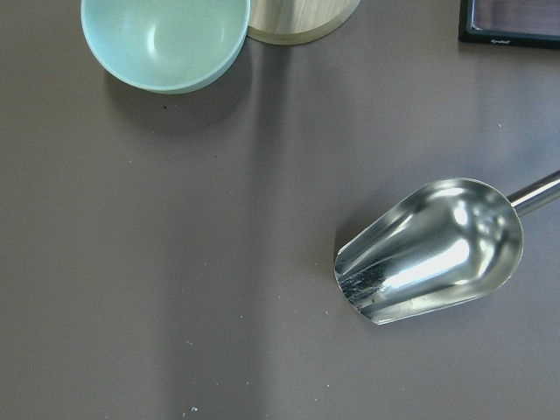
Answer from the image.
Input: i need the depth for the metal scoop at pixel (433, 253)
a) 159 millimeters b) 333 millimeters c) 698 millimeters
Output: b
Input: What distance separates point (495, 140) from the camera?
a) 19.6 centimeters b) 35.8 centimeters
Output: b
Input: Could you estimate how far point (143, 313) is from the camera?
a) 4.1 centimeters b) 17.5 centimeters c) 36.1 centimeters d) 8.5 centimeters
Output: c
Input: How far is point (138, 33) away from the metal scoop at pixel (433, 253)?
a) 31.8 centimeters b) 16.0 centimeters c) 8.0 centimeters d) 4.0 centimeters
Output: a
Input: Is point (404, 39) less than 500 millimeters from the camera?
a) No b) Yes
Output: b
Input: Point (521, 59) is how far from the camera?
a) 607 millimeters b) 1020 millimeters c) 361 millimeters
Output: c
